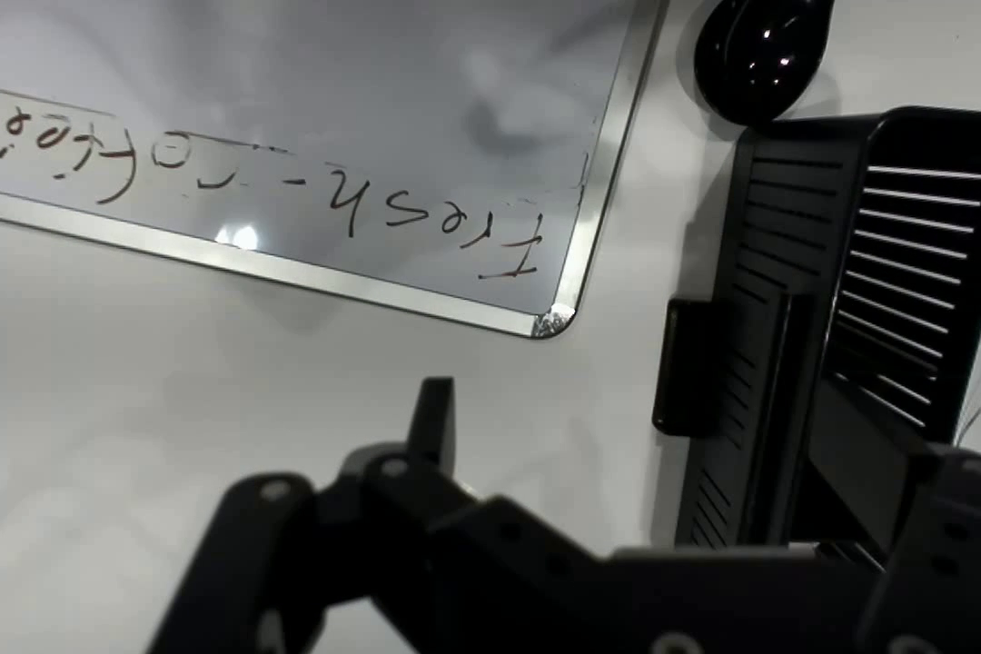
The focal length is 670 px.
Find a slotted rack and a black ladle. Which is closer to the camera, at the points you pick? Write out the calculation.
Slotted rack: pixel (822, 352), depth ~ 24.8 cm
Black ladle: pixel (761, 42), depth ~ 30.0 cm
Depths: 24.8 < 30.0
Closer: slotted rack
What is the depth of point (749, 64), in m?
0.302
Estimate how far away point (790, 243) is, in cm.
27.5
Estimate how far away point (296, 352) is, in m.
0.345
